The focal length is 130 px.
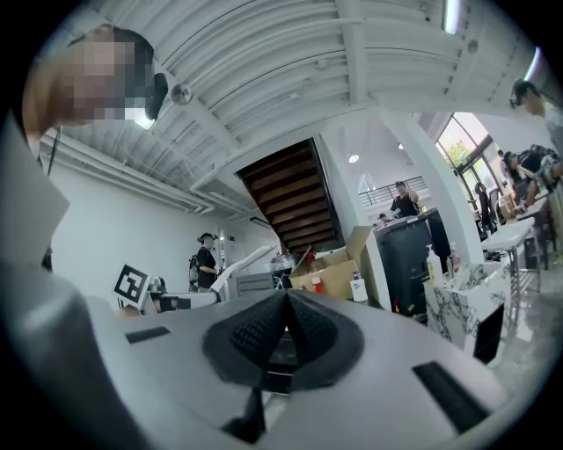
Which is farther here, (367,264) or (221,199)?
(221,199)

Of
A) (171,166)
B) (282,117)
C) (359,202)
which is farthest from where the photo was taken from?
(171,166)

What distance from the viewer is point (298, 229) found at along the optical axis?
9.881 feet

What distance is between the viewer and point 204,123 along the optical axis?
3.699ft

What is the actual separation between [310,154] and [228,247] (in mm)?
2710

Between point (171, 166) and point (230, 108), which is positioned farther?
point (171, 166)

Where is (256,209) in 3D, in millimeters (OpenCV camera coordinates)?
(-722, -335, 3256)

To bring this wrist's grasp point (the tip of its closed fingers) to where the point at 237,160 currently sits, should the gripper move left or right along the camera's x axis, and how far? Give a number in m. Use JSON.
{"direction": "left", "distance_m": 0.660}

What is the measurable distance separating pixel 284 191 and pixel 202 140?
1.492 meters

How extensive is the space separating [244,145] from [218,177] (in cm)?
63.1

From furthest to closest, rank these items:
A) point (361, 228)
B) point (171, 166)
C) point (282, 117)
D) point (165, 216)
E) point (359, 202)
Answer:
point (165, 216), point (171, 166), point (282, 117), point (359, 202), point (361, 228)

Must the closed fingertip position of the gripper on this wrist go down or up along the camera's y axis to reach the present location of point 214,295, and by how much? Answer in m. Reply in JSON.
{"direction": "down", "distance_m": 0.086}

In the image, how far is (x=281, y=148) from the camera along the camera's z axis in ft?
5.405

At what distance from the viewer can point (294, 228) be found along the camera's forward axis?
2813 mm

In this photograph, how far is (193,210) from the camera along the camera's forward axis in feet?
7.795

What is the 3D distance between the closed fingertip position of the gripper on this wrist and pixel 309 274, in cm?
94.5

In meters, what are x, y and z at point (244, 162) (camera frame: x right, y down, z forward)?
(-0.585, -0.866, 1.740)

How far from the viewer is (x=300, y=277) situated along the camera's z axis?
99.2 cm

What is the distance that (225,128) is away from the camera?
4.566 ft

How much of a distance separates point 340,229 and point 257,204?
6.241 ft

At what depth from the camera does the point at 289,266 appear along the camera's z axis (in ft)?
7.279

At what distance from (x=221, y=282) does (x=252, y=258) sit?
3.39 inches

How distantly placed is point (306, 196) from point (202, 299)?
90.63 inches

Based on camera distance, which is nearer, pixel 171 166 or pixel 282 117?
pixel 282 117

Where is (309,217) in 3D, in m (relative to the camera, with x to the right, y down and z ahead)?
(0.500, -0.114, 2.736)

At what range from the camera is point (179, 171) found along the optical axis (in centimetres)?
180.0

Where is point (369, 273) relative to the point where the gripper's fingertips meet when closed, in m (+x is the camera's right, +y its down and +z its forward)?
(0.835, 0.446, 1.018)
